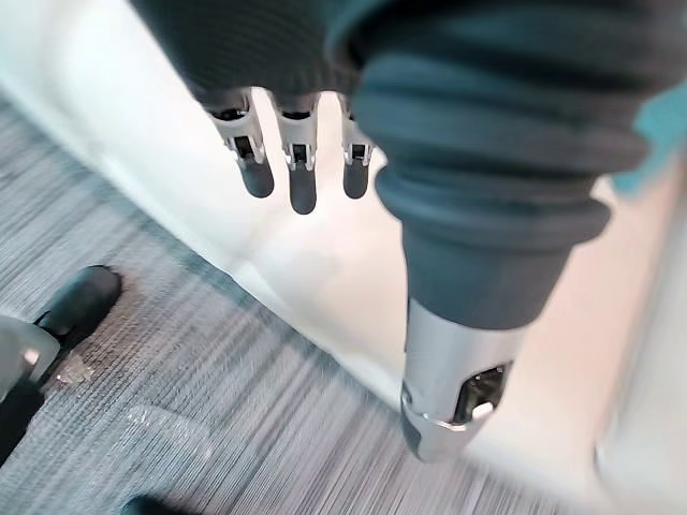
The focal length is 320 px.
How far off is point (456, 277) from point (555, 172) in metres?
0.021

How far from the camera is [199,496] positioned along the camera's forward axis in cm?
53.1

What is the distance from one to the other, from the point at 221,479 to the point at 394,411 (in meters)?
0.324

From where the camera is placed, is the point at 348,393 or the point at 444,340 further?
the point at 348,393

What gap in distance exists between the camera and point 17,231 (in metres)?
0.496

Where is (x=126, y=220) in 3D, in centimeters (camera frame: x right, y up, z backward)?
(-38.3, 7.6, -55.4)

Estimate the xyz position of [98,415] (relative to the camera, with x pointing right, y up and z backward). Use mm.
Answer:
(-388, -230, -498)

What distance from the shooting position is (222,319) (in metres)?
0.582

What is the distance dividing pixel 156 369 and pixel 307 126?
0.547 meters

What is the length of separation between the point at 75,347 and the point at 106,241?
0.170m

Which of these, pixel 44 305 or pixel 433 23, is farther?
pixel 44 305

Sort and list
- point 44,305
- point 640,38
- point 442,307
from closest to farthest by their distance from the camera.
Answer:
1. point 640,38
2. point 442,307
3. point 44,305

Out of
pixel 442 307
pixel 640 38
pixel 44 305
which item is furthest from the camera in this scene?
pixel 44 305

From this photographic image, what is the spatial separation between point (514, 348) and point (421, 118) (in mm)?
46

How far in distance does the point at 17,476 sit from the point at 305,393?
0.421 meters

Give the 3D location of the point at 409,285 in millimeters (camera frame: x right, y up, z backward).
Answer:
(11, -4, -66)

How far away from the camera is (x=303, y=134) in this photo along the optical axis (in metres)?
0.146

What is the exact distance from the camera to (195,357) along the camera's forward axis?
558 millimetres

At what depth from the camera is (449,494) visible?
656mm

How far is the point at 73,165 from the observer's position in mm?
541

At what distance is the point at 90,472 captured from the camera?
487 millimetres

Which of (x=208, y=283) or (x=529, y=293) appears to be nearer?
(x=529, y=293)

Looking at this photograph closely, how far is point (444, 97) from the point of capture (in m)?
0.044
